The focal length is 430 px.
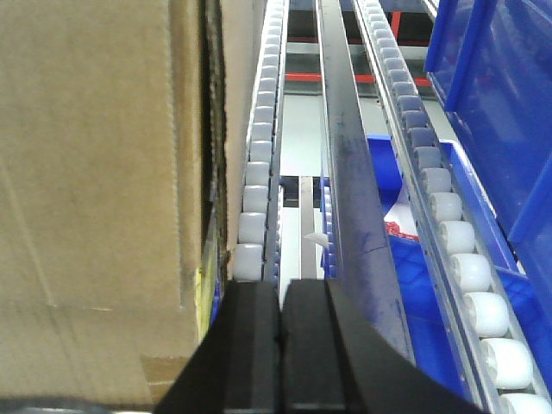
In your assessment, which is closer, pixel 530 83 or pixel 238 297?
pixel 238 297

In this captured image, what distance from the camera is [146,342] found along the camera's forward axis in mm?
191

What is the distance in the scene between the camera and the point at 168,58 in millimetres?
116

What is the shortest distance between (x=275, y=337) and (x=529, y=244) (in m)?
0.28

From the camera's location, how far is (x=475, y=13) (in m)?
0.40

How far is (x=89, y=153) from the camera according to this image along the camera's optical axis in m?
0.13

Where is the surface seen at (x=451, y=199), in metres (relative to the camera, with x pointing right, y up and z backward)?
(0.147, -0.006, -0.360)

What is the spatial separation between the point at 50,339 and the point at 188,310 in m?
0.07

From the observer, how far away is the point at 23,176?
13.3cm

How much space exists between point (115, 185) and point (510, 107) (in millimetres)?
328

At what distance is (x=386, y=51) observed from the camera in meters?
0.60

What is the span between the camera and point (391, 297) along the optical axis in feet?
0.98

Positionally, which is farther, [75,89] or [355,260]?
[355,260]

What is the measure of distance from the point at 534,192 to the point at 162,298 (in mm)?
254

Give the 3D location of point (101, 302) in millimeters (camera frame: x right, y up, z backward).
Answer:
(-67, -43, -167)

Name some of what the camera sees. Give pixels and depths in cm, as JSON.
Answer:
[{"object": "box", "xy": [96, 165], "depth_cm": 13.1}]

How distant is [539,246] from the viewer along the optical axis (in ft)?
0.97

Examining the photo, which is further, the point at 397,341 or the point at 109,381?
the point at 397,341
